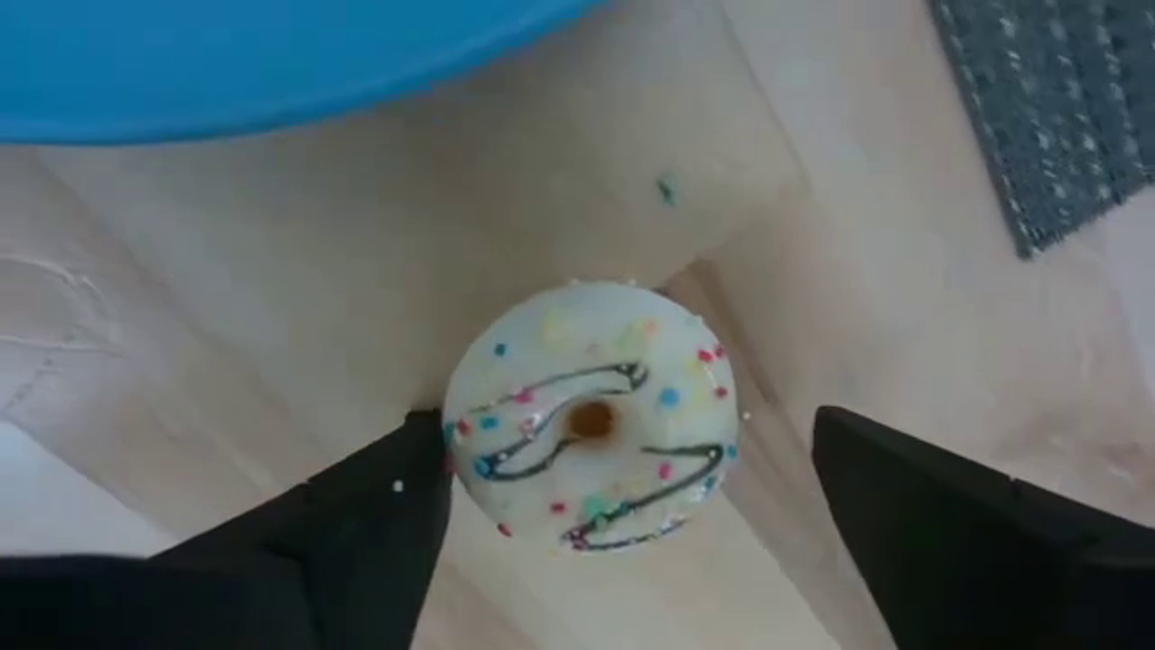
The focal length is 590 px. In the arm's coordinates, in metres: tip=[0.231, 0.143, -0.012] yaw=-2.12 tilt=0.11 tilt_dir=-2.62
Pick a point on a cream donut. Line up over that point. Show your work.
Cream donut: at (591, 408)
Spot straight below the gripper: (634, 429)
Gap right in the image ≈ -0.010 m
Gap up in the image ≈ 0.010 m
Image right, in the arm's axes = (cos(yaw), sin(yaw)) = (cos(-2.12), sin(-2.12)) = (-0.522, -0.853)
Image up, in the arm's axes = (-sin(yaw), cos(yaw)) = (0.853, -0.522)
Move = gap right × image right + gap up × image up = -0.010 × (-0.522, -0.853) + 0.010 × (0.853, -0.522) = (0.014, 0.003) m
New position = tip + move = (0.231, 0.143) + (0.014, 0.003) = (0.245, 0.146) m
Length of the move = √(0.014² + 0.003²) = 0.014 m
Lined up before moving (within 0.02 m)? 0.014 < 0.02, so yes
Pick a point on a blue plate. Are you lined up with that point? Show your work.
Blue plate: at (130, 71)
Spot straight below the gripper: (634, 429)
Gap right in the image ≈ -0.061 m
Gap up in the image ≈ 0.061 m
Image right, in the arm's axes = (cos(yaw), sin(yaw)) = (cos(-2.12), sin(-2.12)) = (-0.522, -0.853)
Image up, in the arm's axes = (-sin(yaw), cos(yaw)) = (0.853, -0.522)
Move = gap right × image right + gap up × image up = -0.061 × (-0.522, -0.853) + 0.061 × (0.853, -0.522) = (0.084, 0.020) m
New position = tip + move = (0.231, 0.143) + (0.084, 0.020) = (0.315, 0.163) m
Length of the move = √(0.084² + 0.020²) = 0.086 m
Lined up (within 0.02 m)? 0.086 ≥ 0.02, so no
